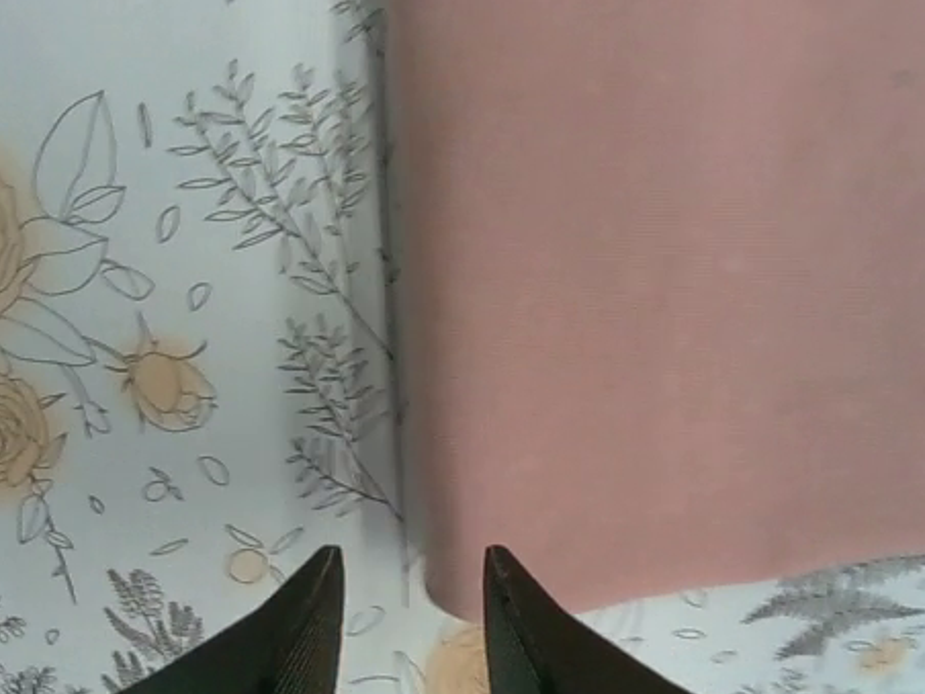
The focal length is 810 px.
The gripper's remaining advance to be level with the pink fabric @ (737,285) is 2.7 inches.
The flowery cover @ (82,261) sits 3.6 inches from the gripper's fingertips.
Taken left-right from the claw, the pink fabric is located 3.0 inches to the right.
